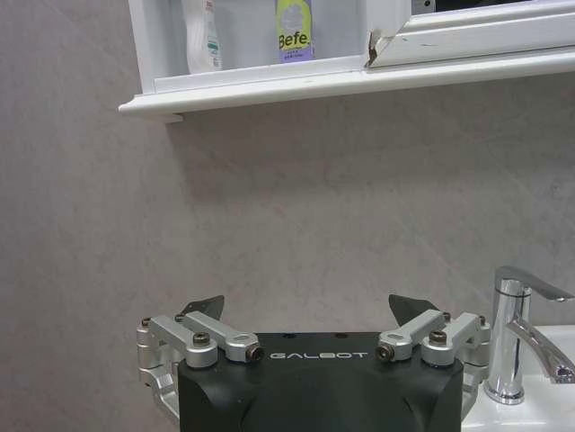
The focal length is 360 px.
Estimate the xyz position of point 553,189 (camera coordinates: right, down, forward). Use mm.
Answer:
(382, -43, 503)

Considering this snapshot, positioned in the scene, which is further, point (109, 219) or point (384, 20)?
point (109, 219)

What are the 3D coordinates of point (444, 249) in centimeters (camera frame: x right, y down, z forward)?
(23.5, 4.6, 53.3)

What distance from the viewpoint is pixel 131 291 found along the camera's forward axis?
582 mm

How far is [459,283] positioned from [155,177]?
49.5 cm

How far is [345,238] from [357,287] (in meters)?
0.081

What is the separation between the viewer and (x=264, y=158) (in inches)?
20.63

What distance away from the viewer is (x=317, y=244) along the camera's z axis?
545 millimetres

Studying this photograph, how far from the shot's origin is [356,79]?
38.5 cm

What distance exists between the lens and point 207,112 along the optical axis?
1.694 ft

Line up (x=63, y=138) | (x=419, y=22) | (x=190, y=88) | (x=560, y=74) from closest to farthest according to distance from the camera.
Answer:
(x=419, y=22) → (x=190, y=88) → (x=560, y=74) → (x=63, y=138)

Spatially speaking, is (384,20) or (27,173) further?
(27,173)

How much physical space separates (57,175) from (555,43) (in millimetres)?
684

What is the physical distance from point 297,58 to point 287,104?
95mm

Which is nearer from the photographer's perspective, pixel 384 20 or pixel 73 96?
pixel 384 20

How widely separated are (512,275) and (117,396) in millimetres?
665

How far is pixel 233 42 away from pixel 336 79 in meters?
0.193

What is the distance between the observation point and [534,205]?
51.0cm

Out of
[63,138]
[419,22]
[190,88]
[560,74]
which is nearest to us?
[419,22]

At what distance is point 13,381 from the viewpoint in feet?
2.079

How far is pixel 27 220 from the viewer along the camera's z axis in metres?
0.571

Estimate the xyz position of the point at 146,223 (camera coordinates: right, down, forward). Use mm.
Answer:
(-225, 6, 557)

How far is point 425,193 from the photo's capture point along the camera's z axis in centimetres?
51.8
